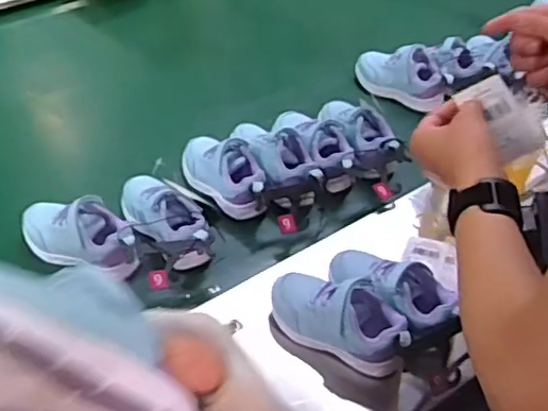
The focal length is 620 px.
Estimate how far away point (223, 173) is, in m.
0.801
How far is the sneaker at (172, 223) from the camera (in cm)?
77.1
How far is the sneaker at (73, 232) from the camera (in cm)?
73.8
